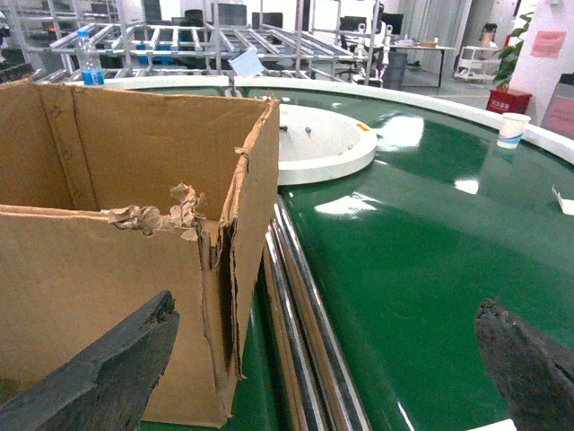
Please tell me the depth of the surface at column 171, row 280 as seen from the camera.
~19.6 cm
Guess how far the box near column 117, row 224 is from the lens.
~17.8 cm
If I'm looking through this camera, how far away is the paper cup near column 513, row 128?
~98.3 cm
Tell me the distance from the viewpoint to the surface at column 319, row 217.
~61.4 cm
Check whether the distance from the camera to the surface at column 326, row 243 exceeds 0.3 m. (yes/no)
yes
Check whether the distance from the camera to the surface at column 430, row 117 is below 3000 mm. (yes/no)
yes
